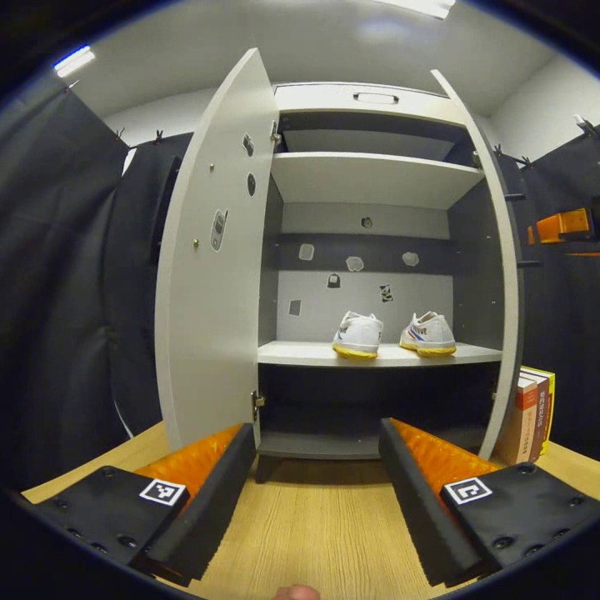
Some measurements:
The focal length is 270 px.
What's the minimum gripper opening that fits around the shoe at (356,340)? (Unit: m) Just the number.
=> 0.070
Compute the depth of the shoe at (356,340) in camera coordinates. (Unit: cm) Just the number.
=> 41.7
